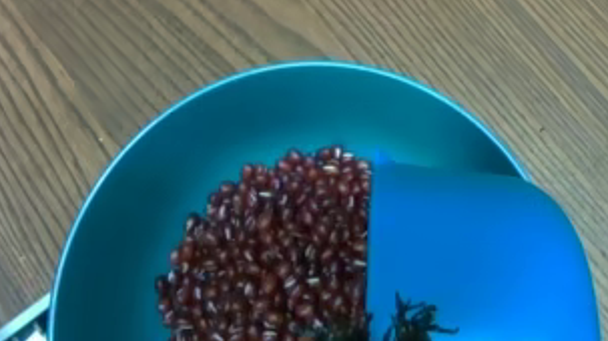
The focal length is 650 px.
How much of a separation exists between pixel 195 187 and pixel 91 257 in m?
0.051

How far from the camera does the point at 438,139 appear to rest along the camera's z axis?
0.803ft

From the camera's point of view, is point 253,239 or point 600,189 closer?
point 253,239

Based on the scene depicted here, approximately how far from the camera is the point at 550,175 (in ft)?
1.038

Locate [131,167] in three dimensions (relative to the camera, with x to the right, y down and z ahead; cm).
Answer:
(-5.8, -0.2, 23.3)

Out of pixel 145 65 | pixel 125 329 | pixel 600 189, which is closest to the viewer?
pixel 125 329

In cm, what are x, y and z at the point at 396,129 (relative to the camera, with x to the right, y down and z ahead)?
(3.7, -1.6, 25.6)

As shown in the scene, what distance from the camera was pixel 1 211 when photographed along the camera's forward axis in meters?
0.333

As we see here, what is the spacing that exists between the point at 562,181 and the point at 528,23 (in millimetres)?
87

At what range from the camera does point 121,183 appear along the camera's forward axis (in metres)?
0.233

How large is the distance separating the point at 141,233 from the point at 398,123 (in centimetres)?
10.6

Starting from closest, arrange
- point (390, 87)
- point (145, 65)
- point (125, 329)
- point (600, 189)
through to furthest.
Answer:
point (390, 87) → point (125, 329) → point (600, 189) → point (145, 65)

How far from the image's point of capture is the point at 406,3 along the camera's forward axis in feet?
1.113

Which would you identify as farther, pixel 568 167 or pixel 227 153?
pixel 568 167

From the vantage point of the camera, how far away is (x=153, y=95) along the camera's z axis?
33.9 cm

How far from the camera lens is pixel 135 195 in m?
0.243

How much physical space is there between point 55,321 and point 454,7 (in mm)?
238

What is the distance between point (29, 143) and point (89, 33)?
0.063 m

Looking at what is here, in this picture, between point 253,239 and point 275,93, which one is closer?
point 275,93

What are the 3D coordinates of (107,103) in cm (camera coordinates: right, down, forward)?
(-9.7, -3.4, 34.0)

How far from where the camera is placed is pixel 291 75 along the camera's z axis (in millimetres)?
233

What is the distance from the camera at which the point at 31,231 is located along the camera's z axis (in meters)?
0.330
